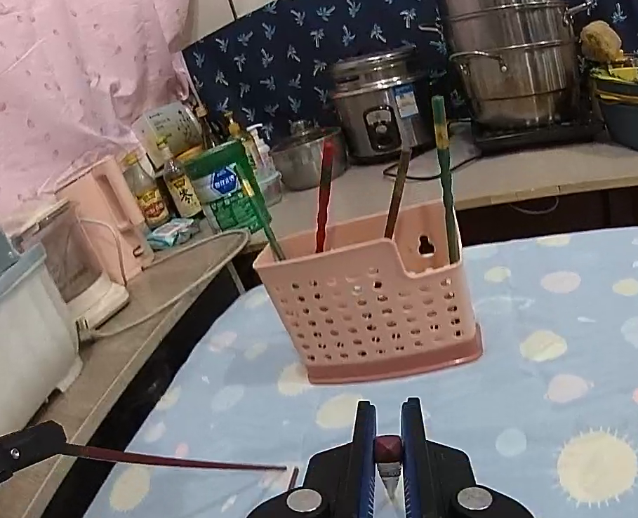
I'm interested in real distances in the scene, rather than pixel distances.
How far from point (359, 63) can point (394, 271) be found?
733mm

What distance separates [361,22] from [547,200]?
76.2 cm

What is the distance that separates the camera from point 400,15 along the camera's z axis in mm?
1067

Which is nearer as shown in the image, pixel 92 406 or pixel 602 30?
pixel 92 406

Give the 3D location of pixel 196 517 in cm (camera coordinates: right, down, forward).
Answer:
(-12.4, 23.2, 34.2)

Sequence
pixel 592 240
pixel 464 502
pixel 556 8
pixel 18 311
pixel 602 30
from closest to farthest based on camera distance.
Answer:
pixel 464 502 < pixel 18 311 < pixel 592 240 < pixel 556 8 < pixel 602 30

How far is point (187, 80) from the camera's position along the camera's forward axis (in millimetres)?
1355

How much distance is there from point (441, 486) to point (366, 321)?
32.2cm

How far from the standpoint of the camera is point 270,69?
1.27m

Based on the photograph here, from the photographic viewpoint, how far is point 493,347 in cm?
39.7

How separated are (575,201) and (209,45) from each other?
1.17 meters

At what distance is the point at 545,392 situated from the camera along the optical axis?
1.045 ft

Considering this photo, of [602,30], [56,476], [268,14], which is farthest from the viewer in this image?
[268,14]

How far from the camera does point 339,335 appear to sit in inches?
16.33

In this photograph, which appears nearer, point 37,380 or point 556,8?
point 37,380

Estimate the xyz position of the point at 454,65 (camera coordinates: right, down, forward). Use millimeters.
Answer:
(276, -429, 851)

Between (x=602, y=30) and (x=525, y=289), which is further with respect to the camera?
(x=602, y=30)

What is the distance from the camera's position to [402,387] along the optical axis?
0.40 meters

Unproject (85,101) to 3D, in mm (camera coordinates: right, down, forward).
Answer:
(-612, -415, 959)

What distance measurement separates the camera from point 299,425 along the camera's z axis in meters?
0.41

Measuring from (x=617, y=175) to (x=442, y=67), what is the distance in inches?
26.76

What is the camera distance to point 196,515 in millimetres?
345

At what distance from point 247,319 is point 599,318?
1.566 feet
